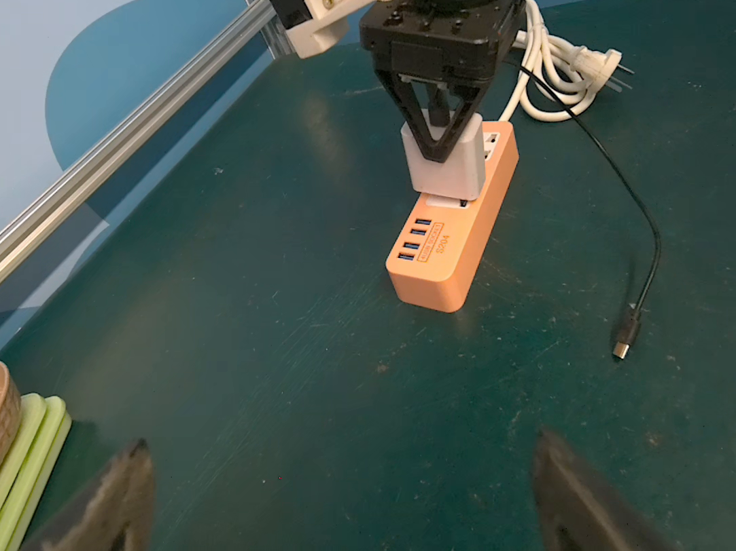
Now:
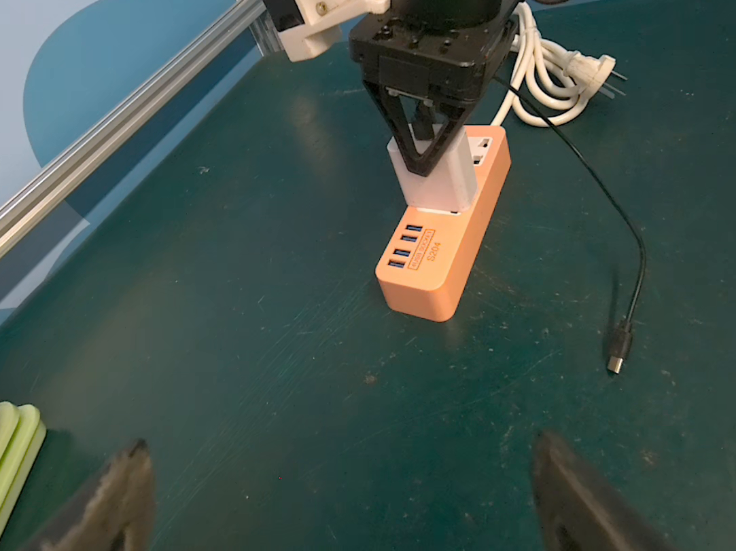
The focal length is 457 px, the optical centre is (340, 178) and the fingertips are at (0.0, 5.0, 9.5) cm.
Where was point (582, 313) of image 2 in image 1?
[589, 302]
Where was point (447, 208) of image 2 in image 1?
[458, 198]
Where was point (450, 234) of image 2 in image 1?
[459, 226]
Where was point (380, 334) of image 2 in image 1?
[392, 325]
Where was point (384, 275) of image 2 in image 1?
[395, 267]
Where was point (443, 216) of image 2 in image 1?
[452, 209]
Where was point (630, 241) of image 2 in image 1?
[644, 230]
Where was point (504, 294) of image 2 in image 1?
[512, 285]
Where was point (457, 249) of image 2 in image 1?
[465, 241]
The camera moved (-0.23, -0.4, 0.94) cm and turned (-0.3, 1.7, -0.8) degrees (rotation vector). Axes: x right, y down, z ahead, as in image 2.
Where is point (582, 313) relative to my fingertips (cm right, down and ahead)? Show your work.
Same point in image 1: (589, 302)
Lens distortion: small
With the camera's turn undone = (589, 302) rotated by (0.3, -1.7, 0.8) degrees = (570, 301)
Shift in x = 570 - 582 = -12 px
Pixels from centre = 570 - 340 = 230 px
Depth = (focal length * move right - pixels from centre * move ahead) / shift = (457 * (-0.23) - 230 * 0.94) / (-12) = (-105.11 - 216.2) / (-12) = -321.31 / (-12) = 26.8 cm
Right of the camera ≈ 14.2 cm
Down from the camera ≈ 7.3 cm
From the fingertips = (right, down, depth) - fingertips = (14.2, 7.3, 26.8) - (0.0, 5.0, 9.5) = (14.2, 2.3, 17.3) cm
Between the fingers? no
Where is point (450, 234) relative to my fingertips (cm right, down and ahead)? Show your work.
Same point in image 1: (459, 226)
Lens distortion: small
With the camera's turn undone = (459, 226) rotated by (0.3, -1.7, 0.8) degrees = (444, 225)
Shift in y = 225 - 234 = -9 px, too small to triangulate
Estimated depth ≈ 29.7 cm
Right of the camera ≈ 7.2 cm
Down from the camera ≈ 3.4 cm
From the fingertips = (right, down, depth) - fingertips = (7.2, 3.4, 29.7) - (0.0, 5.0, 9.5) = (7.2, -1.6, 20.2) cm
Between the fingers? no
